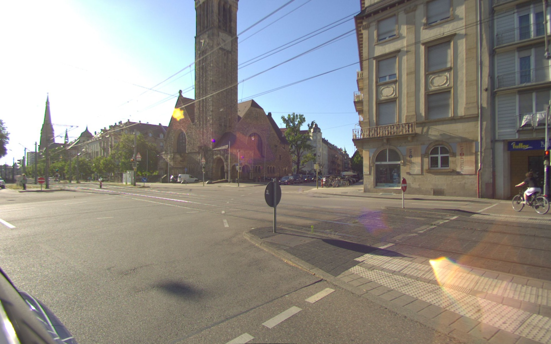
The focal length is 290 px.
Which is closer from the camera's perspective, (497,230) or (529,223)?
(497,230)

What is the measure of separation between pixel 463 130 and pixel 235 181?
41.8 metres

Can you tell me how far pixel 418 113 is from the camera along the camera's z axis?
22.4 metres

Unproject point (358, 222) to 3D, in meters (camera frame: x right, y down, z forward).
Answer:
(2.84, 1.60, 9.26)

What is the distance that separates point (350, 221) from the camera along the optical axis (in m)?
9.55

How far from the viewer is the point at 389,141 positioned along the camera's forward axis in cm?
2389

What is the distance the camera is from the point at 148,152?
75409 millimetres

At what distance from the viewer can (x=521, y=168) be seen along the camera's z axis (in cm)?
2123

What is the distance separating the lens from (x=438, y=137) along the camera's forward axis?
21.3 meters

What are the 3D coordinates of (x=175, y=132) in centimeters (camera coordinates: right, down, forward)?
(-2406, -932, 7206)

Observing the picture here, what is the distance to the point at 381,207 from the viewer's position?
47.9 feet

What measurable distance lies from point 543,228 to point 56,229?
1375cm

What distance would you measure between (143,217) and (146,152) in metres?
71.0

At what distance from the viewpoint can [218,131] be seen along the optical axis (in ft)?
204

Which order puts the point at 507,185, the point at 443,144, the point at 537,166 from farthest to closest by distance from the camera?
the point at 537,166
the point at 443,144
the point at 507,185

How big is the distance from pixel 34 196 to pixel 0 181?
63.5ft

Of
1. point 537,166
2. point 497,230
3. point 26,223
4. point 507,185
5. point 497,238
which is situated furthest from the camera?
point 537,166

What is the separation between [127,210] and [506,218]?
585 inches

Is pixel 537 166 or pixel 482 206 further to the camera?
pixel 537 166

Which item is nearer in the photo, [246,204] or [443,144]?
[246,204]

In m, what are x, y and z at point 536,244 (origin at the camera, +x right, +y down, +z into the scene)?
(5.79, 1.56, 6.24)

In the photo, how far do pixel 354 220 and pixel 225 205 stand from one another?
6.95 meters

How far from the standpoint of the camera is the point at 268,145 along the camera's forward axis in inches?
2984
